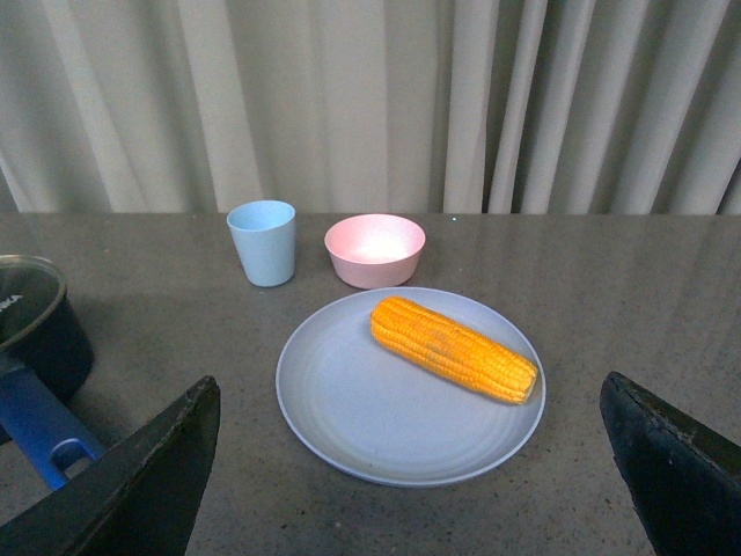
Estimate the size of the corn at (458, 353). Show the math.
Physical span ~ 15.3 cm
Edges: (373, 311), (531, 390)
Span in pixels = sqrt((531 - 373)**2 + (390 - 311)**2) = 177 px
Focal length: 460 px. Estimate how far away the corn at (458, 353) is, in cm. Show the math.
Depth = focal length * physical span / span in pixels = 460 * 15.3 / 177 = 39.8 cm
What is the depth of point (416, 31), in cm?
58.0
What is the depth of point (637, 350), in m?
0.453
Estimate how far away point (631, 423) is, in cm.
8.9
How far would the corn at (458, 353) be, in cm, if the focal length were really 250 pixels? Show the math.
Depth = focal length * physical span / span in pixels = 250 * 15.3 / 177 = 21.6 cm
